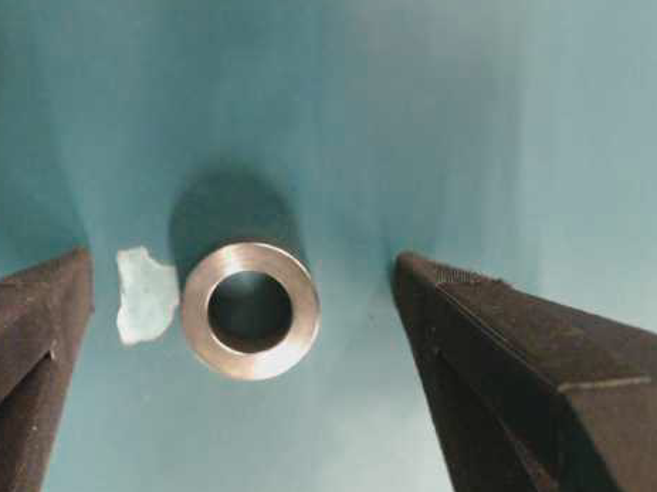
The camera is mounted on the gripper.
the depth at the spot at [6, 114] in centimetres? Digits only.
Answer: 15.7
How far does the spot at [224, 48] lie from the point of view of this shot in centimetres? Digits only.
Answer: 15.7
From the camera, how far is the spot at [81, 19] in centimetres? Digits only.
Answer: 15.4
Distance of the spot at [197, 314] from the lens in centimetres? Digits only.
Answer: 16.0
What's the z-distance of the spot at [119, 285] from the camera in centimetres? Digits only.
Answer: 16.5
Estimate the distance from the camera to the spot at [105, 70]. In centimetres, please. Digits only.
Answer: 15.6
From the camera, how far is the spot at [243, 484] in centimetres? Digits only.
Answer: 17.5
